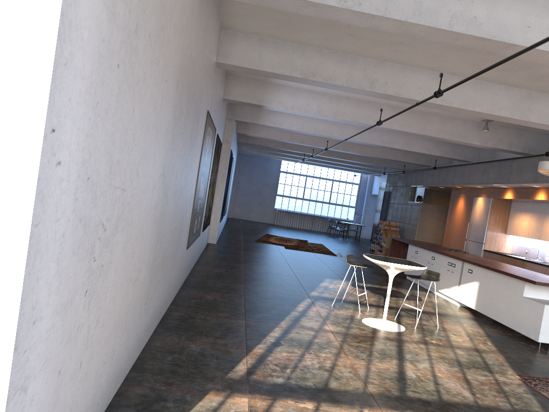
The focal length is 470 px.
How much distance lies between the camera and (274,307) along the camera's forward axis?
685 centimetres

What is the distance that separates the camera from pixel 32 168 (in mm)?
1568

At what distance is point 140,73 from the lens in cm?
273

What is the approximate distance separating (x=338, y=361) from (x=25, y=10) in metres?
4.23

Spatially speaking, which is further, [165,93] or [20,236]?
[165,93]

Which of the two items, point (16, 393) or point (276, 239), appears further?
point (276, 239)

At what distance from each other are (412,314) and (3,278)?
7162 mm

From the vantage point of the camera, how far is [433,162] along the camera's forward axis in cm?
1671

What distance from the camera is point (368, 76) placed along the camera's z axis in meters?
7.51

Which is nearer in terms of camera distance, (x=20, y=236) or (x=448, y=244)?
(x=20, y=236)

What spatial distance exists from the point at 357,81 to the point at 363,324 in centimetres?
374

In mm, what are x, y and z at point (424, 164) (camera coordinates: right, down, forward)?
(4572, -1806, 16682)

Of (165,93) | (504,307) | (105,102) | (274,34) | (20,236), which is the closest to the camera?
(20,236)

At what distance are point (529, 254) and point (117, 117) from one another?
11888 millimetres

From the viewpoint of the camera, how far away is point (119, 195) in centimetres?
267

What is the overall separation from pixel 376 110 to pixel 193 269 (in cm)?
524

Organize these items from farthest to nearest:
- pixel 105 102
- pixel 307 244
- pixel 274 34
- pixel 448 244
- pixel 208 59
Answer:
1. pixel 307 244
2. pixel 448 244
3. pixel 274 34
4. pixel 208 59
5. pixel 105 102

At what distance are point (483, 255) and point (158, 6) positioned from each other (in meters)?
11.7

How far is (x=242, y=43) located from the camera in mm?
7260

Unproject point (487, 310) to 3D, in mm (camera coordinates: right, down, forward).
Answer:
(3357, 1647, 8281)

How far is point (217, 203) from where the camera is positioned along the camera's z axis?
43.2ft

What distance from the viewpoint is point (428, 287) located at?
11.0 metres

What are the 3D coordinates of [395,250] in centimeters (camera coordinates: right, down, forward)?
(286, 96, 1348)
